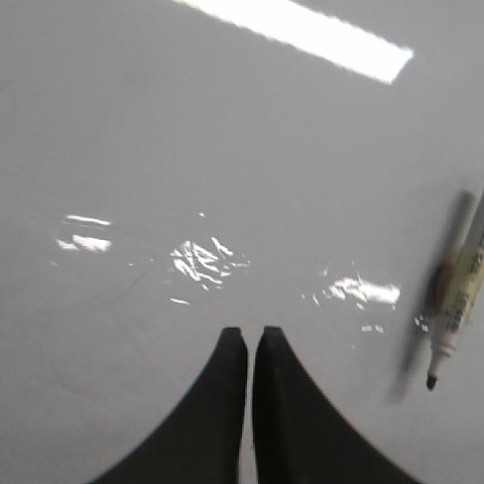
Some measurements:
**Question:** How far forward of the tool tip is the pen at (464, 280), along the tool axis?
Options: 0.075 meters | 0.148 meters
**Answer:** 0.148 meters

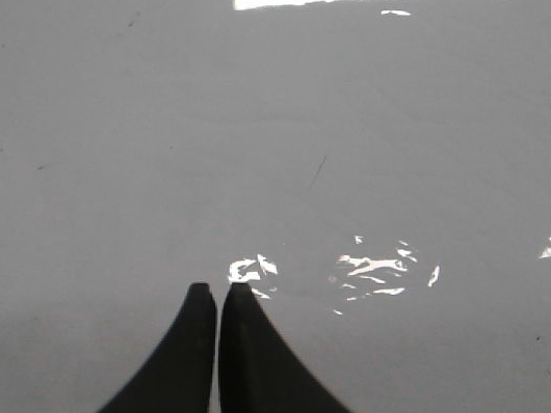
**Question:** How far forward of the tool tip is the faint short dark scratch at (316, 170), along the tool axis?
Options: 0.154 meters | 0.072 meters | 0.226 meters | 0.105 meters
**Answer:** 0.105 meters

